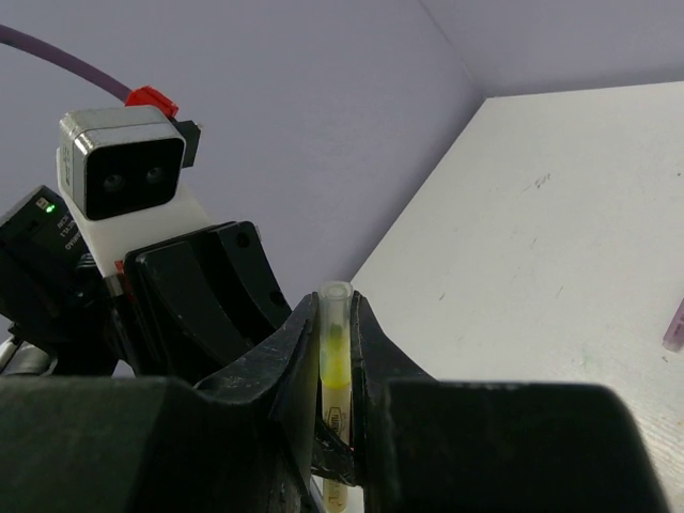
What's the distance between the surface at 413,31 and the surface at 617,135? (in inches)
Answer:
Around 15.6 in.
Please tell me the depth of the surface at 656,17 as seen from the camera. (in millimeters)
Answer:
Around 489 mm.
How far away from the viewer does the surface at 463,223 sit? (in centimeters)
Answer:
Around 65.7 cm.
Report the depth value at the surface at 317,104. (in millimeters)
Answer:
Around 707 mm.
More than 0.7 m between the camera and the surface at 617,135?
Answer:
No.
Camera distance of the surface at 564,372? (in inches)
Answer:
Around 16.6 in.
